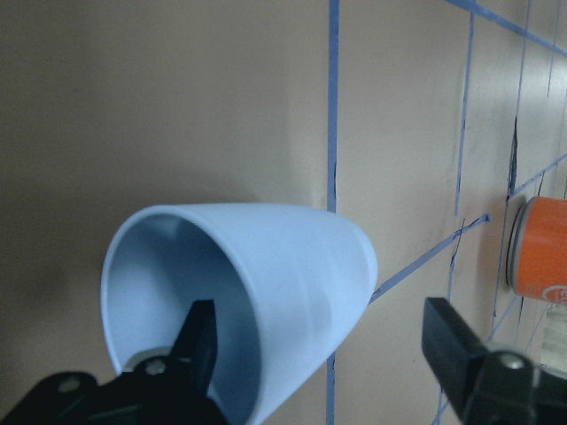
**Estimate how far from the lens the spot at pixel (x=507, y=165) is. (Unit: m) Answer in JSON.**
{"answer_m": 0.604}

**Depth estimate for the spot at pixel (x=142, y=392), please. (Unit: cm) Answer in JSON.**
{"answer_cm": 9.3}

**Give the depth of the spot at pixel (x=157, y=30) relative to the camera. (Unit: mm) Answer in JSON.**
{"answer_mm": 158}

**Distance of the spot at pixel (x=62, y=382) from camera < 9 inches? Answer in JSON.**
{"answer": true}

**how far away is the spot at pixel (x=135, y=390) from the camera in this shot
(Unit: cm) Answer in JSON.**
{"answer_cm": 9.5}

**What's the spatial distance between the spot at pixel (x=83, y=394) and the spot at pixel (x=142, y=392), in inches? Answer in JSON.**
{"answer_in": 0.6}

